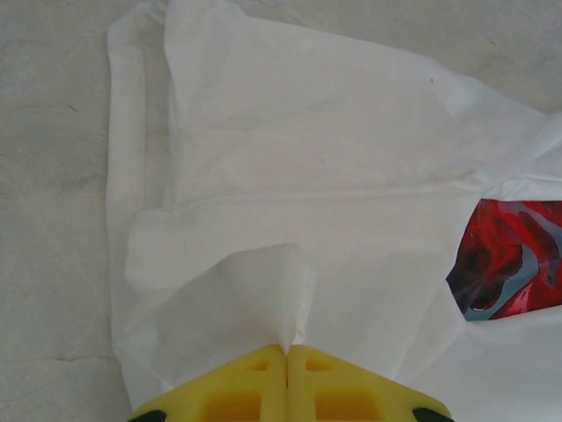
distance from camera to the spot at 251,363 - 0.081m
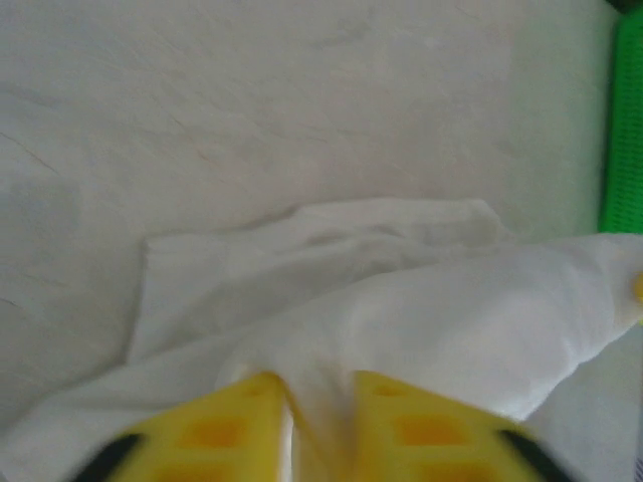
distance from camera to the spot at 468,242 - 0.315m
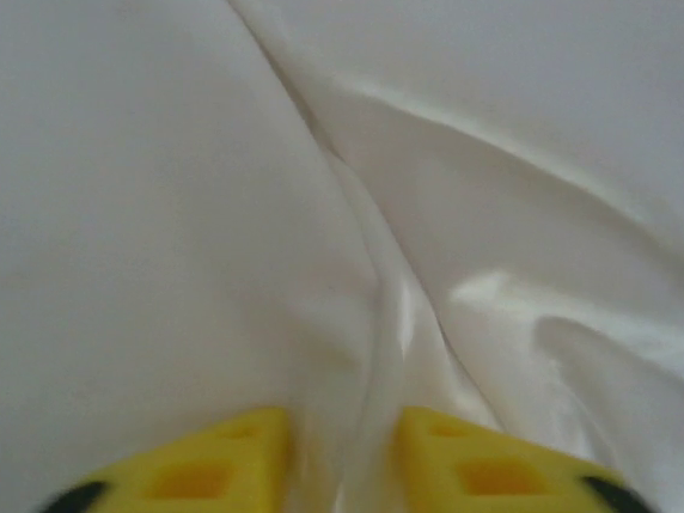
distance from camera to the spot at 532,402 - 0.108m
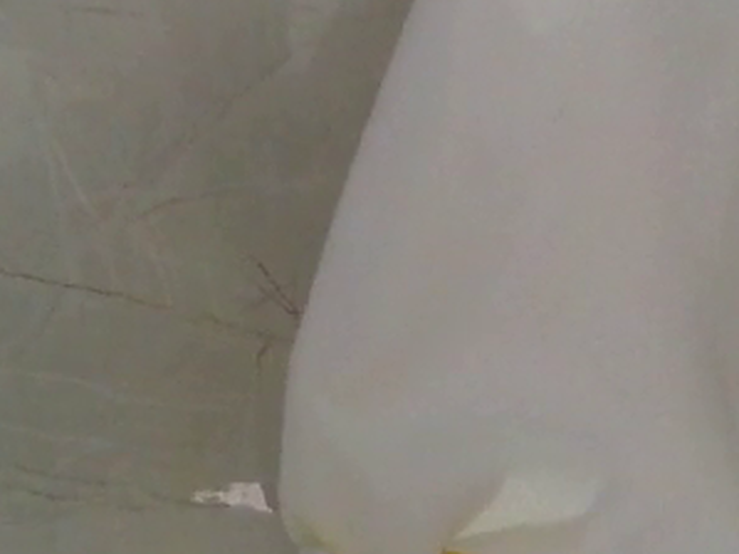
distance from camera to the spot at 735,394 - 0.122m
